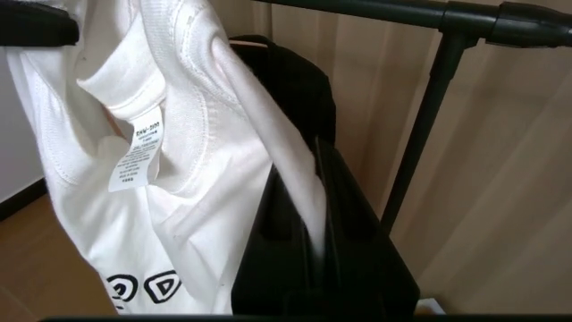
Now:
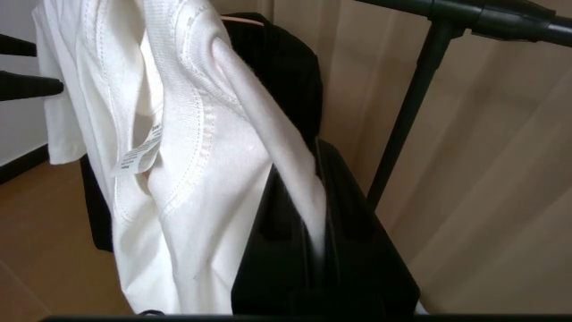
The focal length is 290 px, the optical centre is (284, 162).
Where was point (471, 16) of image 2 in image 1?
[485, 26]
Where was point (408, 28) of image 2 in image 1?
[408, 38]
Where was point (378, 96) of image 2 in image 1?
[382, 104]
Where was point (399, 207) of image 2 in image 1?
[410, 213]
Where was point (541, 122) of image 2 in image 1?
[549, 120]
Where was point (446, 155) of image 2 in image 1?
[454, 158]
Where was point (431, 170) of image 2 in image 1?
[440, 174]
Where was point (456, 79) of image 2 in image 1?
[459, 82]
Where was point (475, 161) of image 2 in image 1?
[485, 162]
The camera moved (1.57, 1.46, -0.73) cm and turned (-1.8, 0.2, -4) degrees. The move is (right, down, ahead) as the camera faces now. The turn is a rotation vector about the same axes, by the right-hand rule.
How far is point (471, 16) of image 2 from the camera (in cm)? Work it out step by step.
Match in image 1: (485, 26)
Lens distortion: small
Without the rotation = (485, 26) rotated by (1.8, -0.2, 4) degrees = (496, 30)
Shift in x = 496 - 471 = 25 px
Pixels from centre = 496 - 284 = 212 px
Depth = (focal length · move right - pixels from centre · move ahead) / shift = (290 · 1.57 - 212 · (-0.73)) / 25 = (455.3 - (-154.76)) / 25 = 610.06 / 25 = 24.4 cm
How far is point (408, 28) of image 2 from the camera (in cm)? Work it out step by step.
Match in image 1: (408, 38)
Lens distortion: small
Without the rotation = (408, 38) rotated by (1.8, -0.2, 4) degrees = (417, 36)
Shift in x = 417 - 408 = 9 px, too small to triangulate
Depth ≈ 57.6 cm
